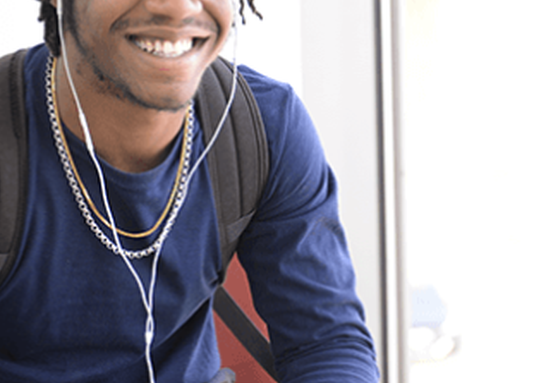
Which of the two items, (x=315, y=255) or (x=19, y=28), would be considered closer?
(x=315, y=255)

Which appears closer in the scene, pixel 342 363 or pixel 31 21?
pixel 342 363

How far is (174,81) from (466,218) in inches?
40.8

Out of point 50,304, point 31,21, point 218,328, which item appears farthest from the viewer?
point 31,21

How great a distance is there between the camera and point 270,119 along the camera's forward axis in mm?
1184

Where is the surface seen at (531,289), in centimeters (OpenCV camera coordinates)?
(51, 19, 186)

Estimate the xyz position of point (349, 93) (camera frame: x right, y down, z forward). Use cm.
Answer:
(16, -20, 194)

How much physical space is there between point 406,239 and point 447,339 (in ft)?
0.83

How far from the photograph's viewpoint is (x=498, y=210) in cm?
186

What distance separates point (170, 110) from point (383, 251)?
96 centimetres

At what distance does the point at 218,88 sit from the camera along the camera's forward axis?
1194mm

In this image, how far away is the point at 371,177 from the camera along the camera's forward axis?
1.96m

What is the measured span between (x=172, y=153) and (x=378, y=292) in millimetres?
932

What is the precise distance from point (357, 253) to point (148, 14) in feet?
3.32

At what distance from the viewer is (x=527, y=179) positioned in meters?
1.80

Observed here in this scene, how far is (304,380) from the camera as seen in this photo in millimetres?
1146

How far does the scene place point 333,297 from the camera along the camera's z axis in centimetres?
119

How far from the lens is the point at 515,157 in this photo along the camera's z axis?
1814mm

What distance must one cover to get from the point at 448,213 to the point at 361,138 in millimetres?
248

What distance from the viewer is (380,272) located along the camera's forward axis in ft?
6.47

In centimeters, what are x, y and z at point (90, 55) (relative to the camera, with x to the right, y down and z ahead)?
(-21, -15, 108)

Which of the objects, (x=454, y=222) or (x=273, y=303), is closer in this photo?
(x=273, y=303)

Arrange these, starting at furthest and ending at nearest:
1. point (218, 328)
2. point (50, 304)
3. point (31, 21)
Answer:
point (31, 21), point (218, 328), point (50, 304)
